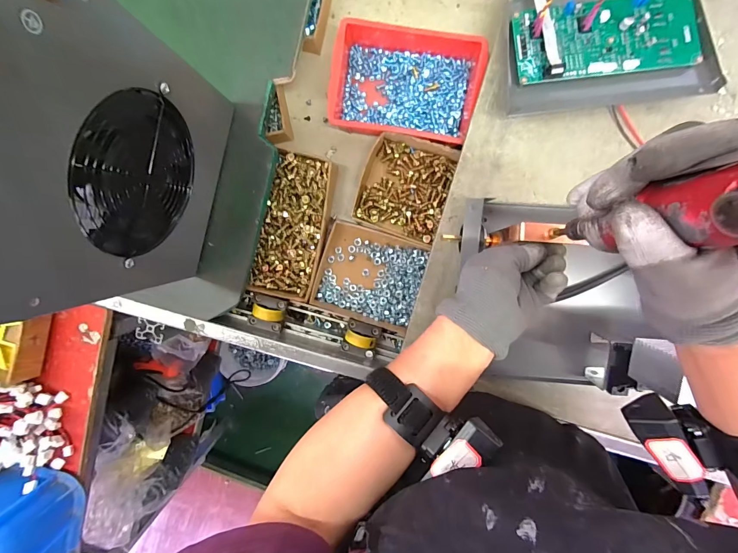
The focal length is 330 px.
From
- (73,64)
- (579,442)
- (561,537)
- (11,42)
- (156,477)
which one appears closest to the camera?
(561,537)

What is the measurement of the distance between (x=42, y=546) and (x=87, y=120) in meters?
0.612

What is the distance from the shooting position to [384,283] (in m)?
0.526

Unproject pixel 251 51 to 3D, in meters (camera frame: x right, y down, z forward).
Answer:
(-0.150, -0.288, 0.425)

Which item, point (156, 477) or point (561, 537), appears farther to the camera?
point (156, 477)

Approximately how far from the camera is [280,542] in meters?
0.209

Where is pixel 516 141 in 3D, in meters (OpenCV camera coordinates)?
(0.190, -0.173, 0.428)

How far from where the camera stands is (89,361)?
0.512m

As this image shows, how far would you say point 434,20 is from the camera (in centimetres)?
47.8

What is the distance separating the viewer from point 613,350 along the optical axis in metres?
0.409

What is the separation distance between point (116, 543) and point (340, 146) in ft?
3.103

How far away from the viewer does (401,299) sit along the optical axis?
1.710 ft

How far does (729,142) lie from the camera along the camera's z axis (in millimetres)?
144

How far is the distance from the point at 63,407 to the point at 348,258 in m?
0.491

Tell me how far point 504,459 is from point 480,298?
0.429 feet

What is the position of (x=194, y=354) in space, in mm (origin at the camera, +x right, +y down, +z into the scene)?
(-378, 168, 720)

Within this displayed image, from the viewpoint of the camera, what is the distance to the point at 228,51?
1.393ft

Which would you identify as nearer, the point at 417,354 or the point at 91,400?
the point at 417,354

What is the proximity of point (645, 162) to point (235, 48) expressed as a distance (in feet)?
1.527

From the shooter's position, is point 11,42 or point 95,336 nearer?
point 11,42

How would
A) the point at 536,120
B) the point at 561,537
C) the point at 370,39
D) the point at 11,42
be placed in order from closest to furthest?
the point at 561,537 < the point at 11,42 < the point at 536,120 < the point at 370,39

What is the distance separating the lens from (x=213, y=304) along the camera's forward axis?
47.1cm

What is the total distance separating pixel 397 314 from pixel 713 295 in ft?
1.242
